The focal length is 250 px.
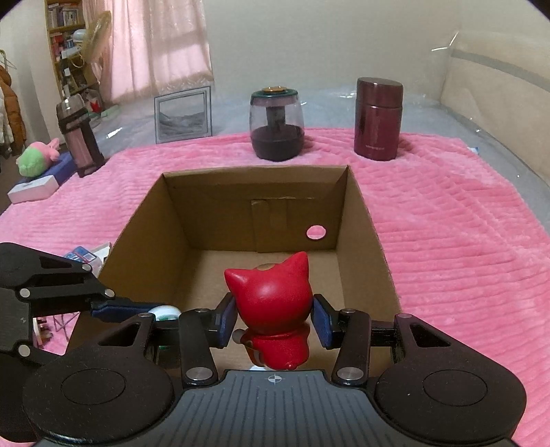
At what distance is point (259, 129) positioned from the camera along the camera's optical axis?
546mm

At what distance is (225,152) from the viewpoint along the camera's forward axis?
0.612 metres

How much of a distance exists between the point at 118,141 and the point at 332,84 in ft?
3.416

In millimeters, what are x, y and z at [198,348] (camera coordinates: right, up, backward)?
(-21, -32, -68)

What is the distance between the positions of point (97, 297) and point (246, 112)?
0.943 metres

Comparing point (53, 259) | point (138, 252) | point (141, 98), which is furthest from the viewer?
point (141, 98)

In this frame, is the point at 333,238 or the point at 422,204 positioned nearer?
the point at 333,238

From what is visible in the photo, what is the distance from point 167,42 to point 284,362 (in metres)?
2.337

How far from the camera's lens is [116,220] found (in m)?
0.457

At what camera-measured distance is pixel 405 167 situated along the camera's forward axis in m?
0.499

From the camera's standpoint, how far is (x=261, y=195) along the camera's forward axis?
0.945 feet

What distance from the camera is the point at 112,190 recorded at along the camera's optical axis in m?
0.560

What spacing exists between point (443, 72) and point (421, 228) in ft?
4.081

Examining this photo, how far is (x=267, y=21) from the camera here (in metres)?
0.912

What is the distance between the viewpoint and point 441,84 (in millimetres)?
984

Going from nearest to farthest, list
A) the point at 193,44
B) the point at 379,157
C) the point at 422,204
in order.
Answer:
1. the point at 422,204
2. the point at 379,157
3. the point at 193,44

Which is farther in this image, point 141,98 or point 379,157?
point 141,98

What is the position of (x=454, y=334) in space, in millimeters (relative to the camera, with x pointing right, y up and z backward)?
(213, -111, -230)

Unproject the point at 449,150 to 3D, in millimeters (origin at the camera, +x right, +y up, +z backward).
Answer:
(495, 246, -565)

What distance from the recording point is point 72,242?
1.407 feet

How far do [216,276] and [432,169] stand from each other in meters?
0.508

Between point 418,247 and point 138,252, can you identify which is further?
point 418,247

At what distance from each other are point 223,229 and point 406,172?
1.322 ft
